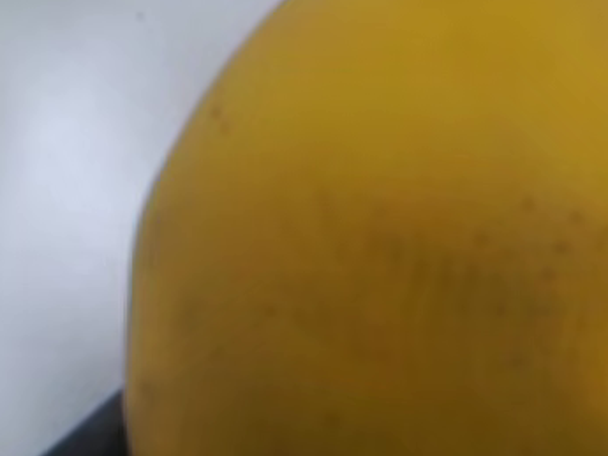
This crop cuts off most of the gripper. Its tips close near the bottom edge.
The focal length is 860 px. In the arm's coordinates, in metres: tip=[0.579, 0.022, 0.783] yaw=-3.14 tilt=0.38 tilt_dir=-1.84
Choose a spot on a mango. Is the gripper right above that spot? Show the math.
Mango: at (423, 289)
Spot straight below the gripper: (401, 434)
Gap right in the picture ≈ -0.004 m
Gap up in the picture ≈ 0.025 m
Picture right, in the arm's axes = (cos(yaw), sin(yaw)) = (cos(-3.14), sin(-3.14)) = (-1.000, -0.002)
Picture up, in the arm's axes = (-sin(yaw), cos(yaw)) = (0.002, -1.000)
Move = gap right · picture right + gap up · picture up = -0.004 · (-1.000, -0.002) + 0.025 · (0.002, -1.000) = (0.004, -0.025) m
Goal = tip + move = (0.579, 0.022) + (0.004, -0.025) = (0.583, -0.003) m
Distance to move = √(0.004² + (-0.025)²) = 0.025 m
Lined up (within 0.02 m)? 0.025 ≥ 0.02, so no
